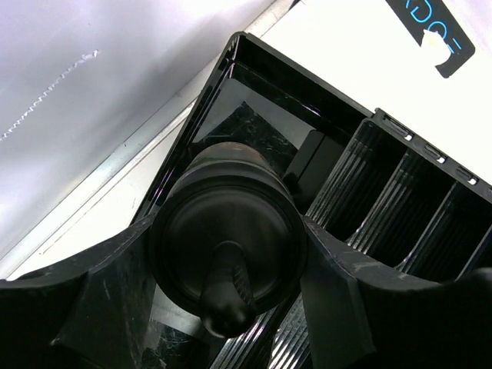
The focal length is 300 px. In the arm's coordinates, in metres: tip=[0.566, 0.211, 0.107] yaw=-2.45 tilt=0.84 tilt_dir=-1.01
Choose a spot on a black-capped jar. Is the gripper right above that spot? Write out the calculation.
Black-capped jar: at (227, 223)
Where the gripper would land: (229, 221)
Offset right in the image ~ -0.006 m
Offset up in the image ~ 0.007 m
Image right, in the arm's axes = (cos(yaw), sin(yaw)) = (cos(-2.45), sin(-2.45)) = (-0.770, -0.638)
Image up, in the arm's axes = (-sin(yaw), cos(yaw)) = (0.638, -0.770)
Move = offset right * image right + offset up * image up = -0.006 * (-0.770, -0.638) + 0.007 * (0.638, -0.770) = (0.009, -0.002) m
Goal = tip + move = (0.566, 0.211) + (0.009, -0.002) = (0.575, 0.209) m
Distance to move = sqrt(0.009**2 + (-0.002)**2) = 0.009 m
Lined up (within 0.02 m)? 0.009 < 0.02, so yes
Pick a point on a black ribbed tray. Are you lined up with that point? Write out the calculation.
Black ribbed tray: at (307, 84)
Where the gripper would land: (229, 221)
Offset right in the image ~ 0.050 m
Offset up in the image ~ 0.078 m
Image right, in the arm's axes = (cos(yaw), sin(yaw)) = (cos(-2.45), sin(-2.45)) = (-0.770, -0.638)
Image up, in the arm's axes = (-sin(yaw), cos(yaw)) = (0.638, -0.770)
Move = offset right * image right + offset up * image up = 0.050 * (-0.770, -0.638) + 0.078 * (0.638, -0.770) = (0.011, -0.092) m
Goal = tip + move = (0.566, 0.211) + (0.011, -0.092) = (0.577, 0.119) m
Distance to move = sqrt(0.011**2 + (-0.092)**2) = 0.093 m
Lined up (within 0.02 m)? 0.093 >= 0.02, so no
